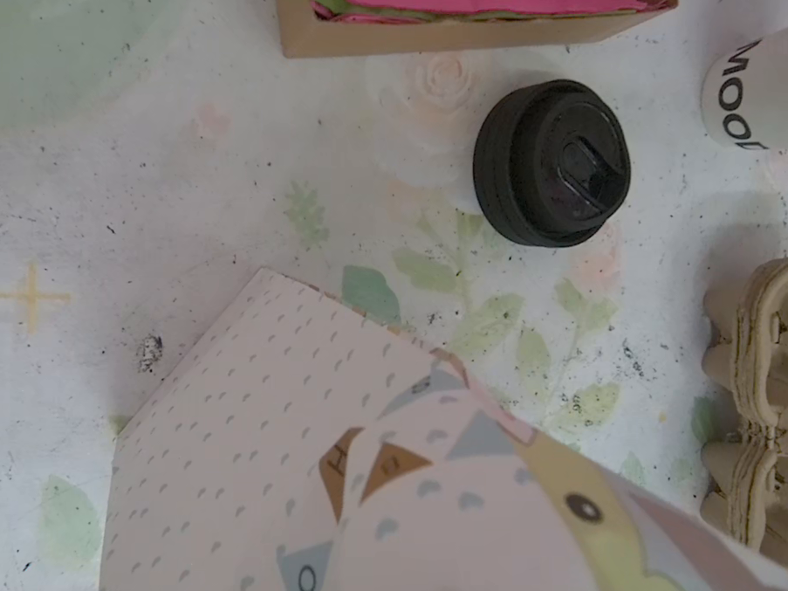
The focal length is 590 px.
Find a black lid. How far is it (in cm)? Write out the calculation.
Location: (550, 164)
Opposite edges: (475, 184), (627, 147)
Size in pixels = sqrt((627 - 475)^2 + (184 - 147)^2) = 156 px
True size: about 9.1 cm
Distance from the camera = focal length * true size / size in pixels = 590 * 9.1 / 156 = 34.4 cm
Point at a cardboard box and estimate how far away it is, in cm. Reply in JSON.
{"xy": [311, 37], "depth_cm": 27.6}
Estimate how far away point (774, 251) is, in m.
0.450
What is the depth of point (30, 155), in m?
0.271
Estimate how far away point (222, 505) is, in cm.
17.2
